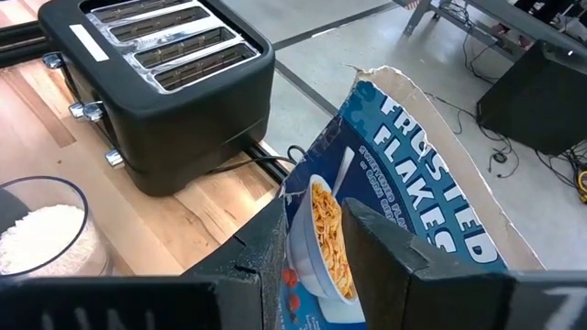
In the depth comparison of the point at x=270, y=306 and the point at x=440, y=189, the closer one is the point at x=270, y=306.
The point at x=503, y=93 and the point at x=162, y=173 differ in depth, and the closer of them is the point at x=162, y=173.
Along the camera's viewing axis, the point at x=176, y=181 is 0.41 meters out.
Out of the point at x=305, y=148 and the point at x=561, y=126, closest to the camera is the point at x=305, y=148.
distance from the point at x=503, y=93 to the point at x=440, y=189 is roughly 2.31 meters
